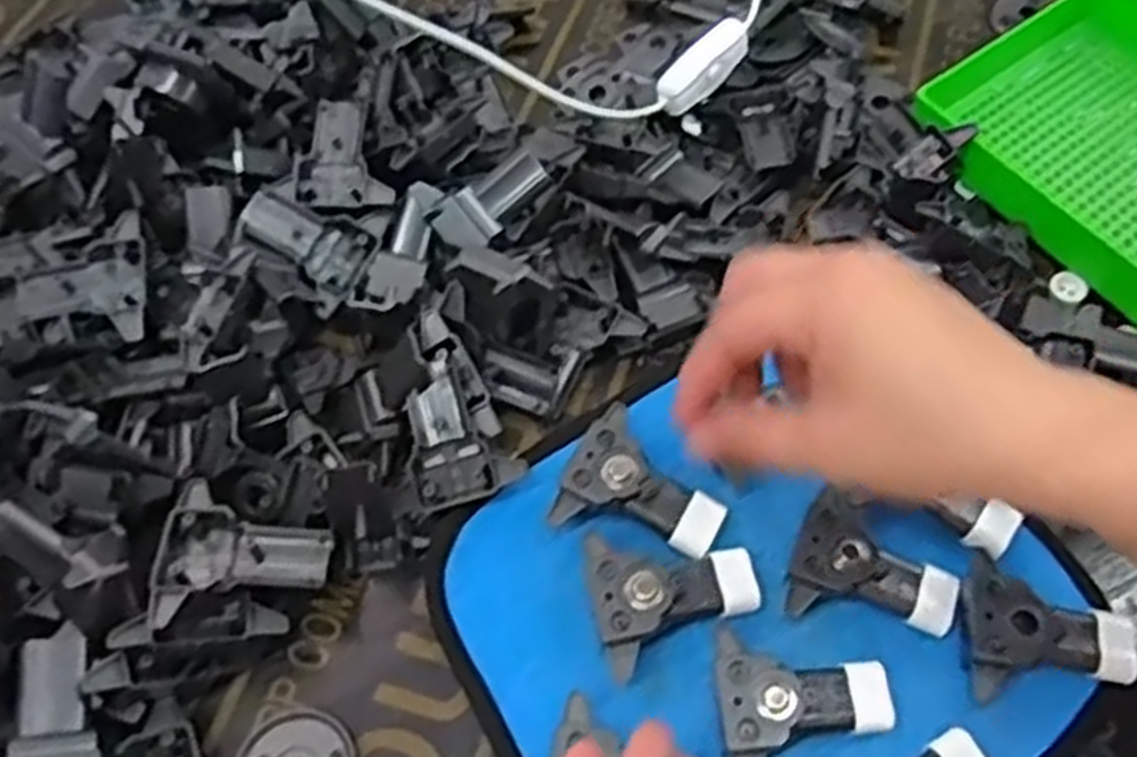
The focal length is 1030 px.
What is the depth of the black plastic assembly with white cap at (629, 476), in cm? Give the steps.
Edge pixels: (565, 464), (727, 516)
Actual size ≈ 6.9 cm
Apparent size = √((727 − 565)² + (516 − 464)²) = 170 px
Distance from the camera = focal length × actual size / apparent size = 1030 × 6.9 / 170 = 41.8 cm
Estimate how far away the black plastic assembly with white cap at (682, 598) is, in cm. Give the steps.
Edge pixels: (589, 599), (761, 599)
Actual size ≈ 6.7 cm
Apparent size = 761 − 589 = 172 px
Distance from the camera = focal length × actual size / apparent size = 1030 × 6.7 / 172 = 40.1 cm
